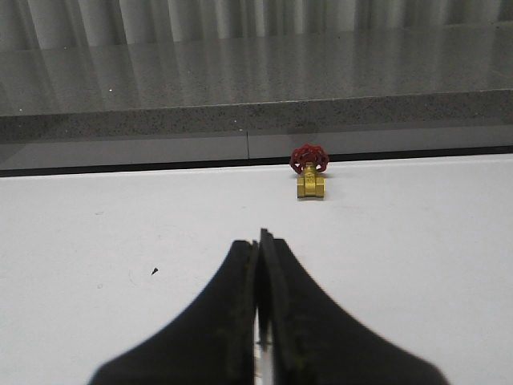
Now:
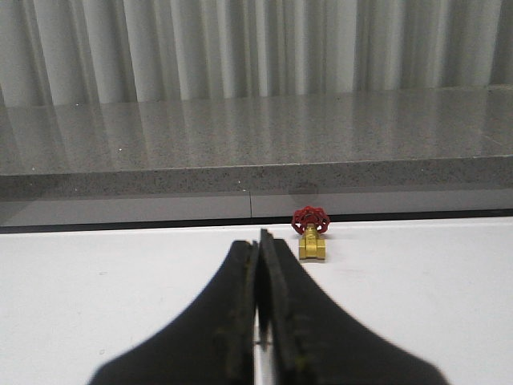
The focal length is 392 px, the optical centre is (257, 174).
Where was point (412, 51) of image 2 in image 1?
out of view
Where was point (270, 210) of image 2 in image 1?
[268, 151]
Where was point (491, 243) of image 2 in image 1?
[493, 179]
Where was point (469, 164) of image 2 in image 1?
[474, 98]
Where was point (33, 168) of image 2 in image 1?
[20, 109]
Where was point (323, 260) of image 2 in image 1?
[322, 197]
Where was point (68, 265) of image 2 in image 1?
[63, 207]
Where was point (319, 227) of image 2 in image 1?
[318, 166]
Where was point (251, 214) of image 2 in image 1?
[248, 155]
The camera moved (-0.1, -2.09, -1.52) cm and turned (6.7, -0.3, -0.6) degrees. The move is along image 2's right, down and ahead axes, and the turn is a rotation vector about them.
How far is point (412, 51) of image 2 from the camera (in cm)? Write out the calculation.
Same point in image 1: out of view, so can't triangulate
Estimated depth ≈ 105.3 cm
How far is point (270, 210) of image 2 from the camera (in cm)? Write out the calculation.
Same point in image 1: (268, 151)
Lens distortion: small
Corrected for the turn = (268, 151) rotated by (-6.7, 0.3, 0.6) degrees = (270, 197)
Shift in y = 197 - 210 = -13 px
Pixels from centre = 197 - 174 = 23 px
Depth = (focal length * move down - pixels from centre * move ahead) / shift = (392 * (-2.09) - 23 * (-1.52)) / (-13) = (-819.28 - (-34.96)) / (-13) = -784.32 / (-13) = 60.3 cm
